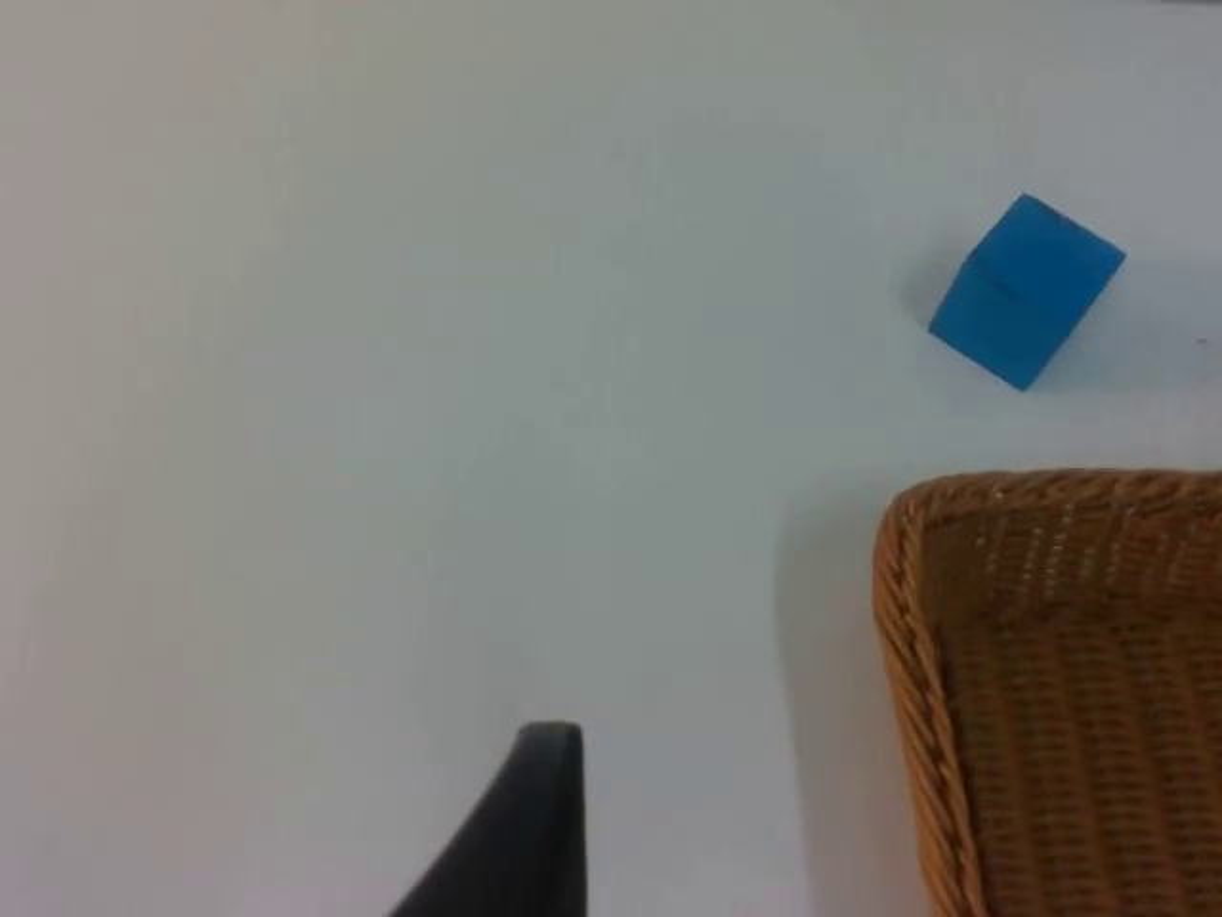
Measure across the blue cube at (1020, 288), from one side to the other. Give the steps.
Physical size ≈ 5.0 cm
Edge pixels: (970, 252), (1075, 327)
Size in pixels = √((1075 - 970)² + (327 - 252)²) = 129 px
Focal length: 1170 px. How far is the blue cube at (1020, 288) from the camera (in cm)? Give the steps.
Distance from the camera = focal length · physical size / size in pixels = 1170 · 5.0 / 129 = 45.3 cm
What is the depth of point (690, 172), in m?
0.546
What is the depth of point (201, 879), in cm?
37.0
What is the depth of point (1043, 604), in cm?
43.1
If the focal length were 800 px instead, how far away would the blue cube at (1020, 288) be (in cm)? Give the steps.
Distance from the camera = focal length · physical size / size in pixels = 800 · 5.0 / 129 = 31.0 cm
